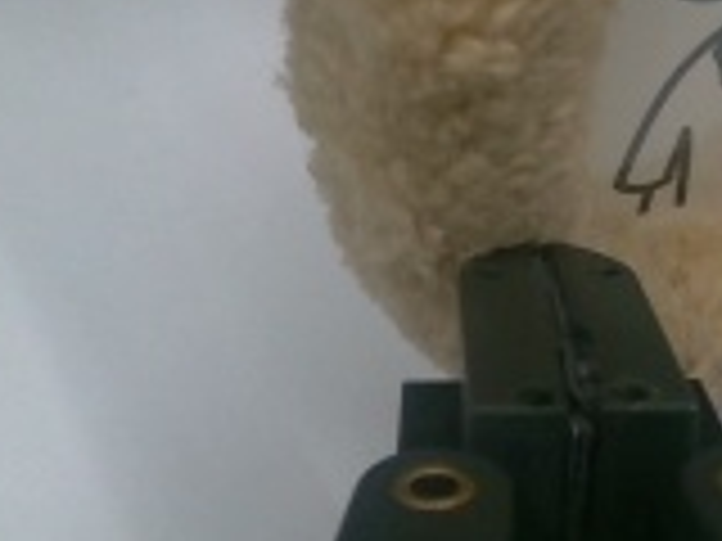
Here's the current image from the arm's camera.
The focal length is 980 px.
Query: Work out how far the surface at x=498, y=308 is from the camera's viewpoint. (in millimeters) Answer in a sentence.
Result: Along the camera's viewing axis, the surface at x=498, y=308 is 94 mm out.
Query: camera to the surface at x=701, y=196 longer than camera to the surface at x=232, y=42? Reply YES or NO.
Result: NO.
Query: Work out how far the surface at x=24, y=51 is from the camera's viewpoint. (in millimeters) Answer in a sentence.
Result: Looking through the camera, the surface at x=24, y=51 is about 193 mm away.
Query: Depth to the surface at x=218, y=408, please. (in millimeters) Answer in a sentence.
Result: The surface at x=218, y=408 sits 159 mm from the camera.
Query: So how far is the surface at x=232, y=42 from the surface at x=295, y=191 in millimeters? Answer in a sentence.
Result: Between the surface at x=232, y=42 and the surface at x=295, y=191, the distance is 37 mm.
